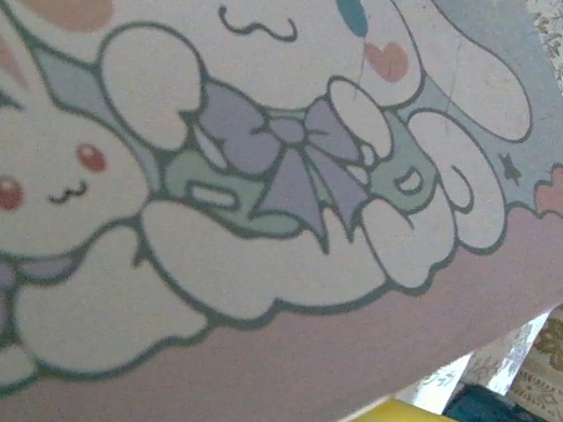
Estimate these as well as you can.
Estimate the real-world distance between the spot at <191, 276> and the spot at <389, 85>. Report lengths in centimeters.

4.4 cm

Estimate the real-world distance between the spot at <257, 89> and the spot at <338, 65>. Report lengths in centimeters.

1.5 cm

Estimate the real-world distance between the spot at <329, 122> and the spot at <503, 191>. Report lengths in centimeters.

3.7 cm

Give the depth of the spot at <191, 276> relative to the camera. Report lengths in centimeters.

5.2 cm

Along the viewing direction, how far away is the spot at <338, 65>? Report lengths in centimeters.

7.1 cm

